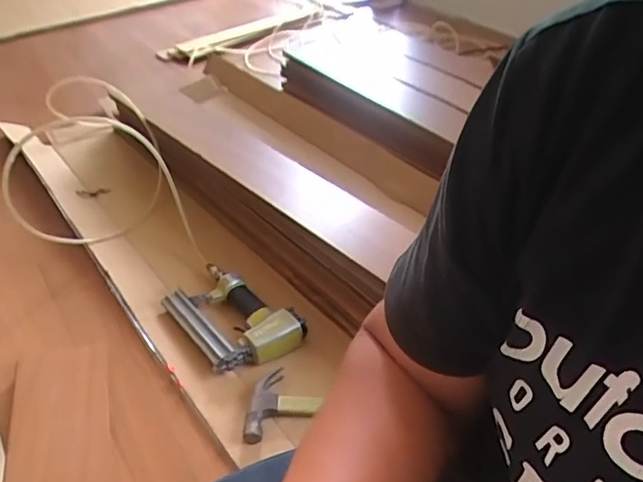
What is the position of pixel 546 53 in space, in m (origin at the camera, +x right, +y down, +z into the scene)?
(0.107, -0.089, 0.255)

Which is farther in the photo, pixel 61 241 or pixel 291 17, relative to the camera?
pixel 291 17

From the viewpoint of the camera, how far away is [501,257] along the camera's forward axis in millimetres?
278

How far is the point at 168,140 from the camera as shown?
4.612 ft

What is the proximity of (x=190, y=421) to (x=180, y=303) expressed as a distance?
0.235 m

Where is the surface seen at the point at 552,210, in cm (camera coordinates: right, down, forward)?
(10.6, -1.4, 24.7)

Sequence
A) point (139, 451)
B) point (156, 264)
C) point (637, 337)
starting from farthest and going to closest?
point (156, 264) > point (139, 451) > point (637, 337)

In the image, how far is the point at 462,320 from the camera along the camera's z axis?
323mm

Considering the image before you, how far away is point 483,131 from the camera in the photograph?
280mm

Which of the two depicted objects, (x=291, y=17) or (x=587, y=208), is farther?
(x=291, y=17)

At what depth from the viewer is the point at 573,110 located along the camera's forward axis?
24.2cm

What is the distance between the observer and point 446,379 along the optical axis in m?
0.350

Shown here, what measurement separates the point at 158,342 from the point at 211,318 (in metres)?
0.104

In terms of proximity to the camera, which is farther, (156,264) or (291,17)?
(291,17)

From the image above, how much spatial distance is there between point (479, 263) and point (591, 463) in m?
0.109

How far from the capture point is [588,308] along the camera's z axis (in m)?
0.243

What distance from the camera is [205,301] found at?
3.333ft

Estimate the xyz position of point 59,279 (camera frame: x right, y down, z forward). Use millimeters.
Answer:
(-537, 79, 1103)

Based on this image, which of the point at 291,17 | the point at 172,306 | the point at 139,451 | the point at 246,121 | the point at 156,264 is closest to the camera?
the point at 139,451

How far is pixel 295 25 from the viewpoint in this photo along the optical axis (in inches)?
93.88

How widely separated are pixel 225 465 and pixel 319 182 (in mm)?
567

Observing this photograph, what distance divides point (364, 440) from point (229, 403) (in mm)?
597

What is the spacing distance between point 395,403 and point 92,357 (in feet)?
2.458
